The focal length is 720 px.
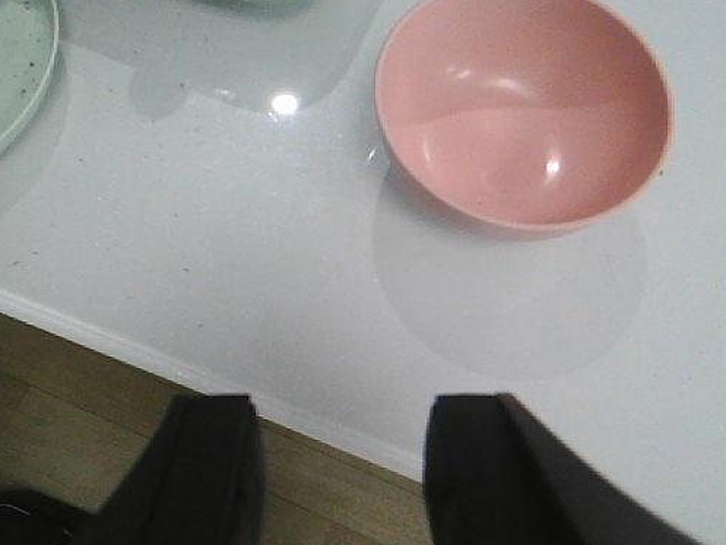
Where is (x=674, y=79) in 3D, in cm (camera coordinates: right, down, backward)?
(17.3, -10.7, -41.0)

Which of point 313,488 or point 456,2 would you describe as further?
point 313,488

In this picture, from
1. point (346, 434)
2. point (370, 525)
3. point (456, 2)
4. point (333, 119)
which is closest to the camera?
point (346, 434)

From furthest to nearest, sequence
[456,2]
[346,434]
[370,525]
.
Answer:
[370,525]
[456,2]
[346,434]

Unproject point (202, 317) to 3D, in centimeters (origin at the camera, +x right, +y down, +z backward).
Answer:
(-7.7, 2.2, -34.0)

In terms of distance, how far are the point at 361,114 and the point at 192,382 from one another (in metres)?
0.167

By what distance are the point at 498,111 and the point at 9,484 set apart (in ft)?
3.213

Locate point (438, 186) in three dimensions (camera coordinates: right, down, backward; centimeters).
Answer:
(3.8, -4.4, -36.6)

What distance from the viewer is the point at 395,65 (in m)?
0.330

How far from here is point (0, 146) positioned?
0.341 meters

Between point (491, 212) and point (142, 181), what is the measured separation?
17.7 cm

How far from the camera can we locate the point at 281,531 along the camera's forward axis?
1.039 meters

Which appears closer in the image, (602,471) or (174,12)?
(602,471)

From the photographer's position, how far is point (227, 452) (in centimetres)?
9.4

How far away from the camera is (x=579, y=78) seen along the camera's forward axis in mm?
373

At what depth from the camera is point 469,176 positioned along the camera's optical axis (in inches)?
14.54

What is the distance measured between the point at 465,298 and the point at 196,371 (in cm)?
13.3

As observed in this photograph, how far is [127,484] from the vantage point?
0.288 feet

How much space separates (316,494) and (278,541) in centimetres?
8.2

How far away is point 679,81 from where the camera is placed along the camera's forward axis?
41.0cm

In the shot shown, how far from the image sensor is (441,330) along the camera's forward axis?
1.143ft

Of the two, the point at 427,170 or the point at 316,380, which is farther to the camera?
the point at 427,170

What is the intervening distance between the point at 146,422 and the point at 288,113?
2.704ft
